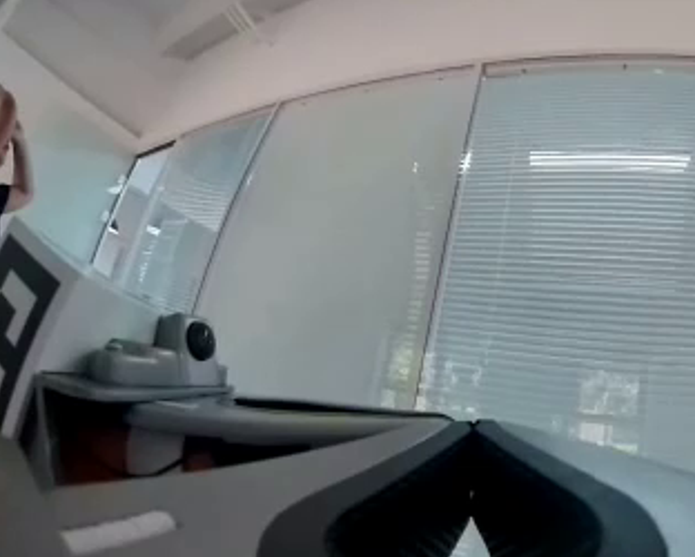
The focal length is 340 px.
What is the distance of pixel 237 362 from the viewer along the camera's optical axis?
128.2 cm

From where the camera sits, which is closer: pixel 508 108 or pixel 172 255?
pixel 508 108

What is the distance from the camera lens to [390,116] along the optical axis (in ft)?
4.07

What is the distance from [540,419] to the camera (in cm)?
66.5

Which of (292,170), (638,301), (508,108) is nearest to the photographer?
(638,301)

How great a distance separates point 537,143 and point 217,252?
1.37 metres

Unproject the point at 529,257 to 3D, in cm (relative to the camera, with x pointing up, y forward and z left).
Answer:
(5.4, 79.2, -47.0)

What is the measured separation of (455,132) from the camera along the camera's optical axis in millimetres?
1049

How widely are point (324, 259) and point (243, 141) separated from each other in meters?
1.00

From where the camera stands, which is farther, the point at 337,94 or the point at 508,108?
the point at 337,94

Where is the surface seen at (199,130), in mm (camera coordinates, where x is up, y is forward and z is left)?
(929, 2166, 1011)

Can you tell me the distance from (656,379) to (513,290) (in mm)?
423

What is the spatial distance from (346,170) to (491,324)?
796 millimetres

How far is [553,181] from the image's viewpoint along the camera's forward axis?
810 millimetres

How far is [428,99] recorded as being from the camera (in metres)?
1.17

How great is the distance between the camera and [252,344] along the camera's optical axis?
1259mm

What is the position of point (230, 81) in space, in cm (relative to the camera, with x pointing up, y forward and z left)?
(131.5, 221.2, 87.9)

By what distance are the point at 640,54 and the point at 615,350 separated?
1.07m

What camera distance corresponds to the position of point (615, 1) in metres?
0.83

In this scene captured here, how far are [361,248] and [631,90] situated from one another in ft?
3.50

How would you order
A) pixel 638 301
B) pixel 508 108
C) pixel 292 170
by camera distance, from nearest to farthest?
1. pixel 638 301
2. pixel 508 108
3. pixel 292 170

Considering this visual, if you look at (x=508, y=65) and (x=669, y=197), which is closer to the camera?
(x=669, y=197)

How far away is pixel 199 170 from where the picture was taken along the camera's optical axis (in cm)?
195.0
